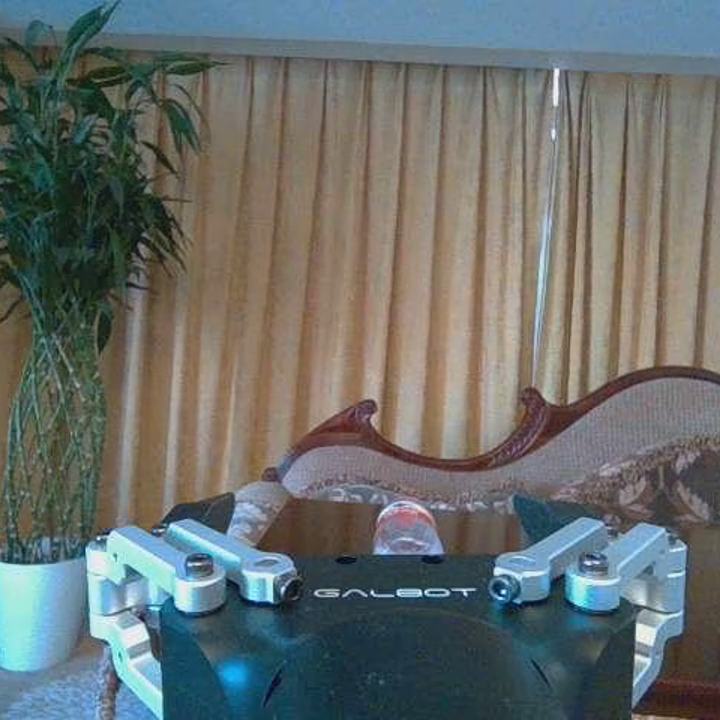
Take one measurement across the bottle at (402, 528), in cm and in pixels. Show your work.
True size: about 5.8 cm
Edges: (375, 528), (437, 528)
Apparent size = 437 - 375 = 62 px
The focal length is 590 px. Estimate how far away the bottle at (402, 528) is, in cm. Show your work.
Depth = focal length * true size / apparent size = 590 * 5.8 / 62 = 55.2 cm
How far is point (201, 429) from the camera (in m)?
2.584
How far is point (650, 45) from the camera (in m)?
2.293
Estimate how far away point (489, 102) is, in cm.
255.1
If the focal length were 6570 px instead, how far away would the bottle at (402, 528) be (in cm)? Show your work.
Depth = focal length * true size / apparent size = 6570 * 5.8 / 62 = 614.6 cm
